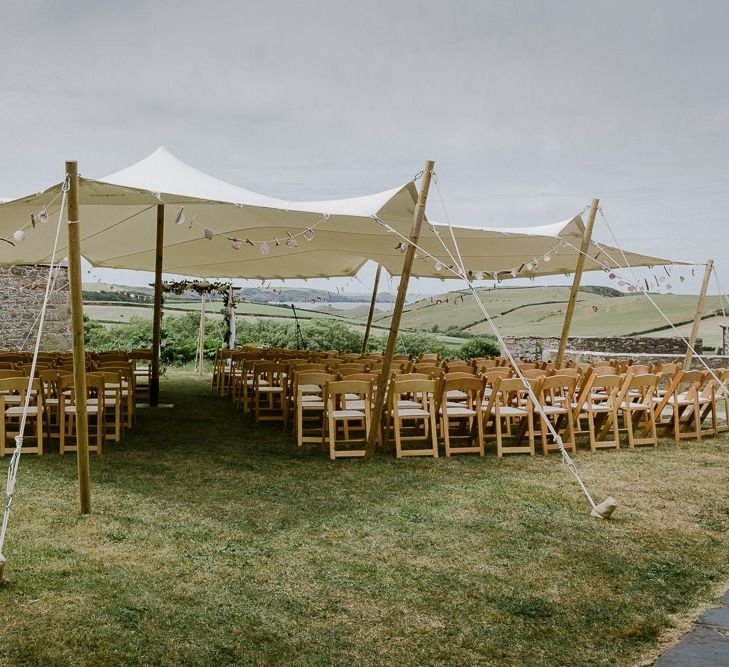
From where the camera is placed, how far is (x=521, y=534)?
5.05 m

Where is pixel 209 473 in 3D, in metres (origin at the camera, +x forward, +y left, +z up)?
(6.75, 1.41, -1.27)

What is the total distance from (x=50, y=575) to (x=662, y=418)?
9.04m

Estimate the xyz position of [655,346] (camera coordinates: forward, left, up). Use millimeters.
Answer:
(19750, -7716, -345)

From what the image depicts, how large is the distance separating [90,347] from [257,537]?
59.0 ft

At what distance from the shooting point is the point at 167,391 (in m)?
14.2

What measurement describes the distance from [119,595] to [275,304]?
15236mm

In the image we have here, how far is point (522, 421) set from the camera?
823 cm

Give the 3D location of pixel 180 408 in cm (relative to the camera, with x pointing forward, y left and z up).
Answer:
(1152, 285, -116)

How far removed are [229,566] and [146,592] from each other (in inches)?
22.1

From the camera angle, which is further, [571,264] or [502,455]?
[571,264]

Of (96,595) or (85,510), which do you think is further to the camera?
(85,510)

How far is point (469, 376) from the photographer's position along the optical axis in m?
7.93

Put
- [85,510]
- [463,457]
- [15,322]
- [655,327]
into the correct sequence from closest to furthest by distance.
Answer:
[85,510]
[463,457]
[15,322]
[655,327]

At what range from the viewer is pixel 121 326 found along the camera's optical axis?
72.8 feet

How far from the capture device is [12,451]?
24.1ft

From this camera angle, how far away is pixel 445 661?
10.6 feet

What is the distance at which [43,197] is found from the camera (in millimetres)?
6633

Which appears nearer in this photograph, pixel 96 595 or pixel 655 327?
pixel 96 595

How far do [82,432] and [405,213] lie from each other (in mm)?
4679

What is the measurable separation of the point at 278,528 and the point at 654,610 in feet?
7.98

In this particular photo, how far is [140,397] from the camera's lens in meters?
13.3

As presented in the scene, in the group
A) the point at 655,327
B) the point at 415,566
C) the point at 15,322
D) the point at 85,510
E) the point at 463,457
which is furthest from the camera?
the point at 655,327
